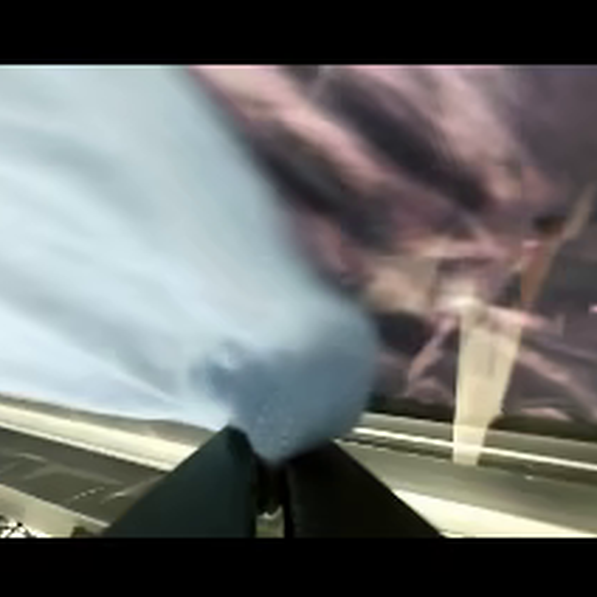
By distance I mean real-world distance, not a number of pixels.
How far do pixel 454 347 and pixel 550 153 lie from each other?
6.3 centimetres

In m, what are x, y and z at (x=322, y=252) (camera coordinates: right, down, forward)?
(0.005, -0.010, 0.140)

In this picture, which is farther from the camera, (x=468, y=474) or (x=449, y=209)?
(x=468, y=474)

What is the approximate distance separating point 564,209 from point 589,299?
0.025m

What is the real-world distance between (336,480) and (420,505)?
4.99 inches

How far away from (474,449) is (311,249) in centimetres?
8.6

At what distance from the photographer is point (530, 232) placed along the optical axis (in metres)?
0.116

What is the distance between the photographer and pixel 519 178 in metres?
0.107

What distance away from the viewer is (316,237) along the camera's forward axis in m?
0.137

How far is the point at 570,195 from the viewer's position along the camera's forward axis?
10.6 centimetres

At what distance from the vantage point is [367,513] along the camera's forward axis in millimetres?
104

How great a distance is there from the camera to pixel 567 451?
0.172 m

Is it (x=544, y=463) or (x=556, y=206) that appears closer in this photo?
(x=556, y=206)

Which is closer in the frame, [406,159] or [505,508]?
[406,159]

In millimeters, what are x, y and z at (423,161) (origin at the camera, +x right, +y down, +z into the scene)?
(21, -23, 110)

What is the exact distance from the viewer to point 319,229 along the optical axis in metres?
0.136

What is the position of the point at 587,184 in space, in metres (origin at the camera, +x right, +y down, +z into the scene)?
(0.044, -0.017, 0.103)

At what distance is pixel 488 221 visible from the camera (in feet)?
0.384

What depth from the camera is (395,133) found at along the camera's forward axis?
0.107 meters

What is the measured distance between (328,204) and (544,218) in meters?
0.039

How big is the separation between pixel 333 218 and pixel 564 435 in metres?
0.086
